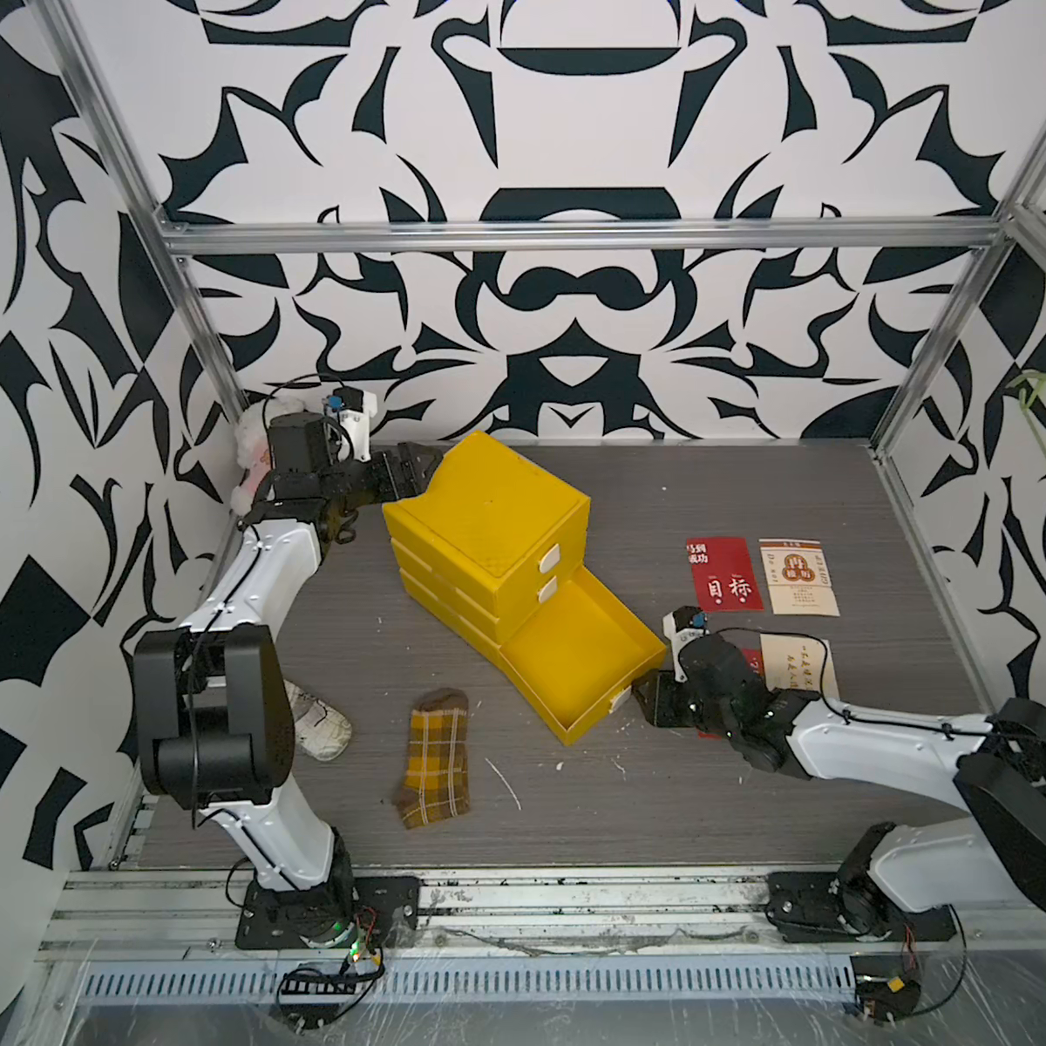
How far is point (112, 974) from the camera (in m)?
0.716
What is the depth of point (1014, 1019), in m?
0.696
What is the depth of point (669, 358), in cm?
113.7
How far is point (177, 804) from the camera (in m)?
0.490
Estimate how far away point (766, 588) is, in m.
1.034
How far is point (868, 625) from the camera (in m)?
1.000
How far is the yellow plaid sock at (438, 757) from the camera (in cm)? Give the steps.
Opposite edges: (406, 758), (470, 756)
True span ≈ 8.4 cm
Span in pixels = √((470 - 406)² + (758 - 756)²) = 64 px
Focal length ≈ 660 px
Depth = focal length · true span / span in pixels = 660 · 8.4 / 64 = 86.6 cm
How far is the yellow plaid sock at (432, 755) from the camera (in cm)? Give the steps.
Opposite edges: (430, 689), (434, 821)
True span ≈ 16.9 cm
Span in pixels = √((434 - 430)² + (821 - 689)²) = 132 px
Depth = focal length · true span / span in pixels = 660 · 16.9 / 132 = 84.5 cm
